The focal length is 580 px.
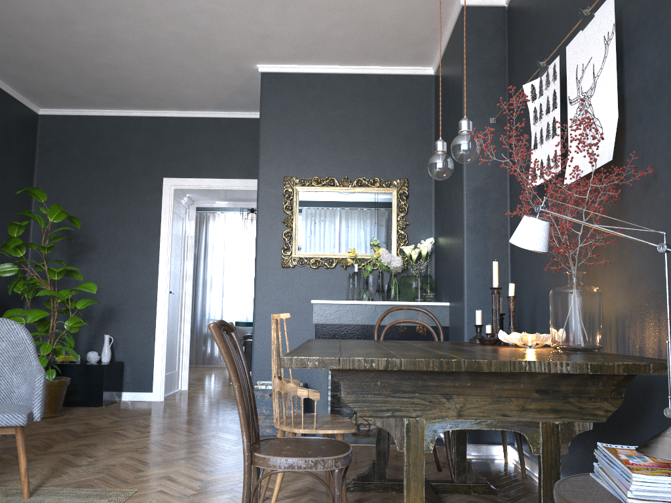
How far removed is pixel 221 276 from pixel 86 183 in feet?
15.2

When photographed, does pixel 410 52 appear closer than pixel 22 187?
Yes

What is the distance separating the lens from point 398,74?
197 inches

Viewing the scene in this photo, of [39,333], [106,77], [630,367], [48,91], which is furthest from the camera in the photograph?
[48,91]

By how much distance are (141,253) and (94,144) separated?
1279mm

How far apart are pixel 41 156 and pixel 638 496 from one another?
20.9 ft

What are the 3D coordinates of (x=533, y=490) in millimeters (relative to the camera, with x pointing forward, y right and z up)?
(2884, 984, -1143)

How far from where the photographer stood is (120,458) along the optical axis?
339 cm

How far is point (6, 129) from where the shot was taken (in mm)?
5555

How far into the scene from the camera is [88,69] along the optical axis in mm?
5143

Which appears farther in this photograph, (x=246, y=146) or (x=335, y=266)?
(x=246, y=146)

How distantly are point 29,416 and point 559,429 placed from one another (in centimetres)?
215

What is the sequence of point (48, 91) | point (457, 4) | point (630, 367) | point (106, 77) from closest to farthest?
point (630, 367), point (457, 4), point (106, 77), point (48, 91)

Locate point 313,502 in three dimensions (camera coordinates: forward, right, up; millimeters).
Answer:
(2642, -100, -1098)

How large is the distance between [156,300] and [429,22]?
372cm

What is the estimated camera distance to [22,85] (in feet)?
18.1

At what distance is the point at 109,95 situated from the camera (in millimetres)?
5722

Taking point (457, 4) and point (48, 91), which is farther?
point (48, 91)

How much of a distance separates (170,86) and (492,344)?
413cm

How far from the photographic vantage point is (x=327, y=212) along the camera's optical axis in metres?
4.85

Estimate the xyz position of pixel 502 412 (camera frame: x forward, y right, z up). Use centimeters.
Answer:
(167, 48, -44)

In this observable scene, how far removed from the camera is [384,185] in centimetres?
488

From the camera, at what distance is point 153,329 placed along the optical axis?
19.4 feet
